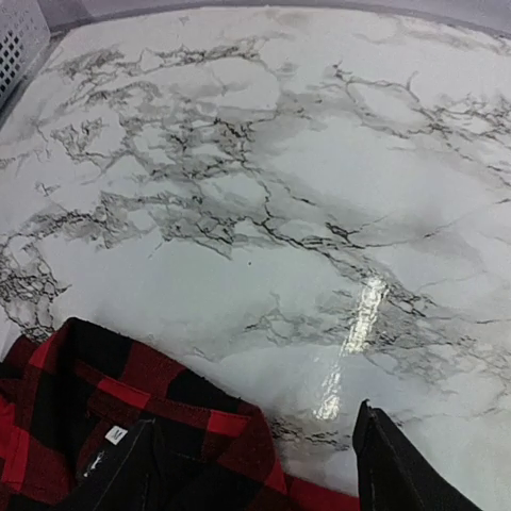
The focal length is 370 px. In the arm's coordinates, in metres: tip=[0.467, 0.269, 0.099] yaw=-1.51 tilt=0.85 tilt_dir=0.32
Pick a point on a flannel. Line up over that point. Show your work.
Flannel: pixel (32, 415)
Spot straight below the gripper: (297, 414)
Error right in the image ≈ -0.140 m
Error up in the image ≈ -0.009 m
Image right, in the arm's axes = (cos(yaw), sin(yaw)) = (cos(-1.51), sin(-1.51)) = (0.061, -0.998)
Image up, in the arm's axes = (-sin(yaw), cos(yaw)) = (0.998, 0.061)
Move = error right × image right + error up × image up = -0.140 × (0.061, -0.998) + (-0.009) × (0.998, 0.061) = (-0.018, 0.139) m
Target = tip + move = (0.467, 0.269) + (-0.018, 0.139) = (0.449, 0.408) m
Length of the move = √((-0.018)² + 0.139²) = 0.140 m
Lined up before moving (within 0.02 m)? 0.140 ≥ 0.02, so no
